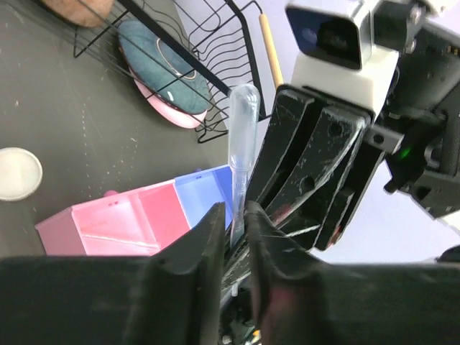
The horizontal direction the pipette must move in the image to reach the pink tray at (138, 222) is left.
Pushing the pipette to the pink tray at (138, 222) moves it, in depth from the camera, farther
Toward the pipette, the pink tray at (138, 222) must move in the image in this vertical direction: up.
